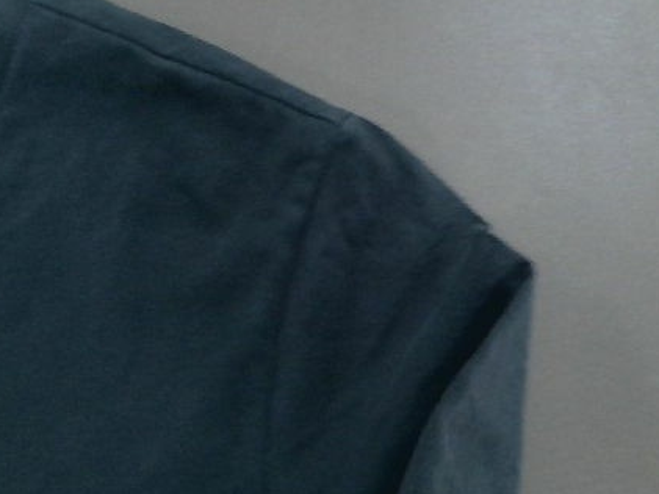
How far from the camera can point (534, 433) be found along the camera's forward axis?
0.230 meters

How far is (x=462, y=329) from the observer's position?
0.761ft

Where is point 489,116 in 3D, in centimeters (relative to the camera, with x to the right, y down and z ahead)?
(5.6, -4.6, 25.4)

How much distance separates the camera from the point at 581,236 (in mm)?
241

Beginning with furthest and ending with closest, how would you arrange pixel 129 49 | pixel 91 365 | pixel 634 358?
pixel 129 49, pixel 91 365, pixel 634 358

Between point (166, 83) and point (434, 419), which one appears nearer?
point (434, 419)

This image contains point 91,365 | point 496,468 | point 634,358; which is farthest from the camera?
point 91,365

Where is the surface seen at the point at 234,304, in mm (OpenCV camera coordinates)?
(-33, 20, 248)

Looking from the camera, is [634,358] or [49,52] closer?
[634,358]

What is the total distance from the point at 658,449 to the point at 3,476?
216 mm

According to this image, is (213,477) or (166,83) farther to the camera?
(166,83)

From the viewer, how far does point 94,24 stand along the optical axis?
0.906 feet

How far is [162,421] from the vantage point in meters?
0.243

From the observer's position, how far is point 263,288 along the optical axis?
0.247 meters

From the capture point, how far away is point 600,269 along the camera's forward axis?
238 millimetres

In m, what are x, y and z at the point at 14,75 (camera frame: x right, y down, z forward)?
(-0.117, -0.064, 0.278)

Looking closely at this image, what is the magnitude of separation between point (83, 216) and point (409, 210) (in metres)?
0.118

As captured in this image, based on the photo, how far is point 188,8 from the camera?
0.279m

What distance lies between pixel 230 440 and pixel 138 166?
104 mm

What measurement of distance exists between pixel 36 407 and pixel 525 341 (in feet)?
0.546

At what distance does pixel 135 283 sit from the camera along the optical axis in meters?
0.257

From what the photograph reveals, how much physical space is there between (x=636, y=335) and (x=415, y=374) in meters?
0.074

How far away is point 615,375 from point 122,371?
0.165 m
